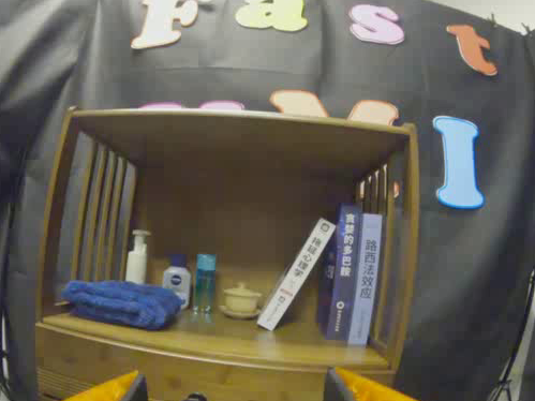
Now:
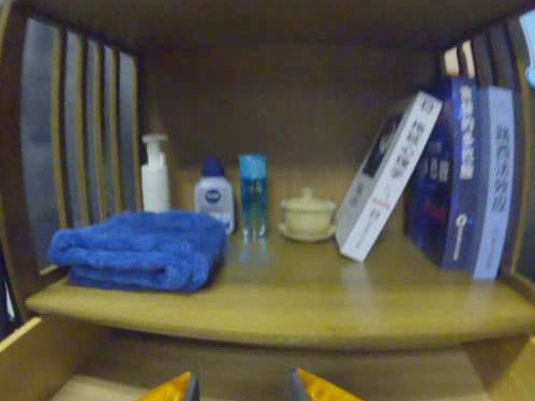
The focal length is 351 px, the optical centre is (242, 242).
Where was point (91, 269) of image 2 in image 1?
[91, 307]
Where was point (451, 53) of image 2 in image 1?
[363, 182]
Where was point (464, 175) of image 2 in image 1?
[343, 274]
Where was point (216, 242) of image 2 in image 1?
[173, 306]
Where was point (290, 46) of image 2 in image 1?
[247, 175]
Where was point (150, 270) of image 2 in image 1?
[130, 312]
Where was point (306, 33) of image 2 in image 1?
[258, 168]
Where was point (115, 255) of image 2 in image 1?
[108, 300]
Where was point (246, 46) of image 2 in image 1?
[217, 171]
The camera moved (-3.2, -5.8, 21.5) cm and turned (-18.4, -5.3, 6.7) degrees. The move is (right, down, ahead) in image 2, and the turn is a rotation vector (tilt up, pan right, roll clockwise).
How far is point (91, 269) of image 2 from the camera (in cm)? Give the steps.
Match in image 1: (91, 307)
Lens distortion: too large to triangulate
Depth ≈ 34.7 cm
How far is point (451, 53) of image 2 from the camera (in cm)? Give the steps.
Match in image 1: (363, 182)
Lens distortion: too large to triangulate
Depth ≈ 40.9 cm
